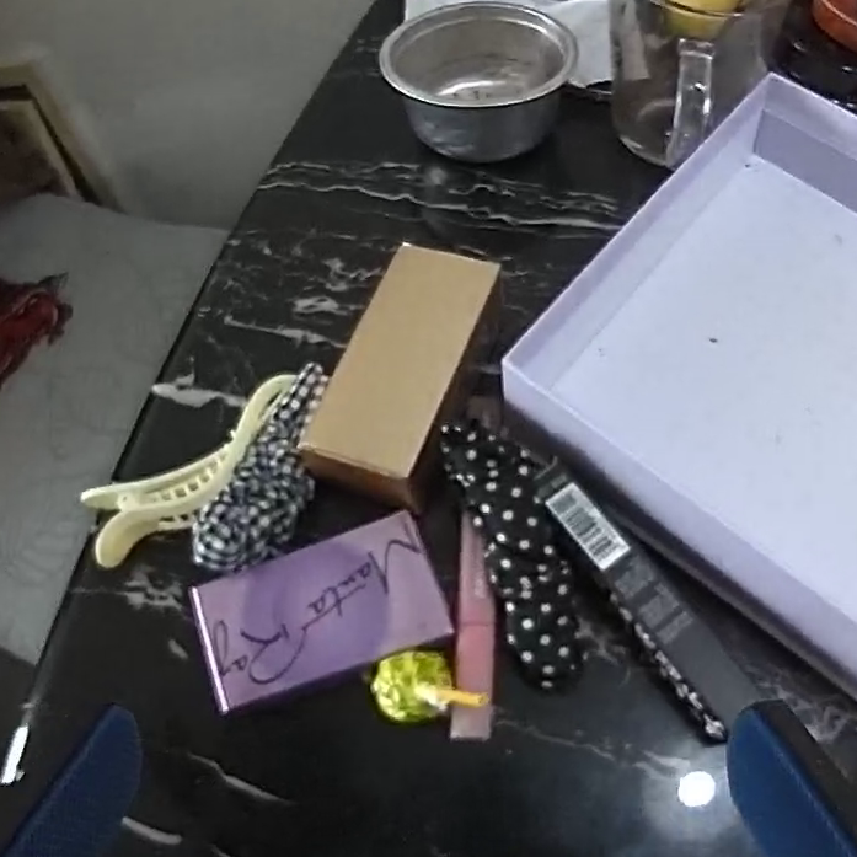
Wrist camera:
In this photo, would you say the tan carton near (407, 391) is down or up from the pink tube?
up
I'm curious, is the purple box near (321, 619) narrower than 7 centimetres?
yes
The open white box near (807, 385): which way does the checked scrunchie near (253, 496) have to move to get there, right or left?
right
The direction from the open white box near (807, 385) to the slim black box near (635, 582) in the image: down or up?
down
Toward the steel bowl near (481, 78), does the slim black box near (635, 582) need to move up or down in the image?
up
